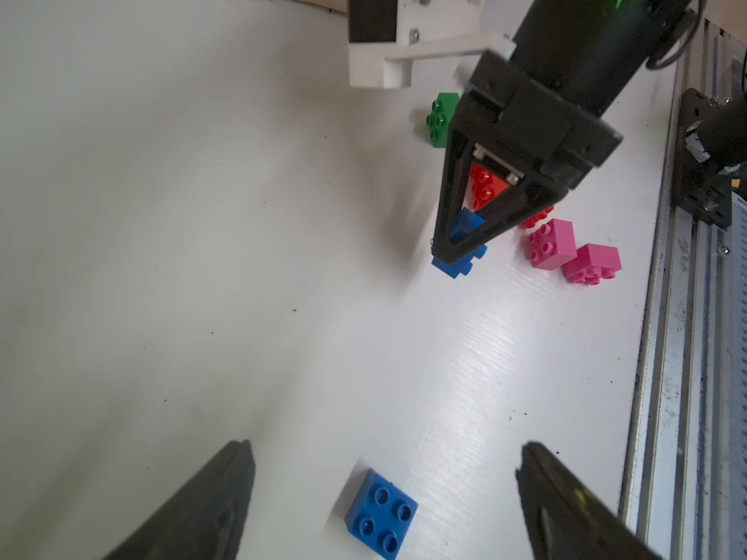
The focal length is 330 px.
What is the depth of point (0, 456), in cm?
17.5
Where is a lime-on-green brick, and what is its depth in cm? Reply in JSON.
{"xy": [434, 123], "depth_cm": 30.4}
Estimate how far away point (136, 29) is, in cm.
28.0
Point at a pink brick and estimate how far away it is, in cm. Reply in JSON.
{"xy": [551, 243], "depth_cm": 27.6}
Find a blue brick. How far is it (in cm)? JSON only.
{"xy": [382, 511], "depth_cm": 19.4}
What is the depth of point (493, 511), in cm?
22.3
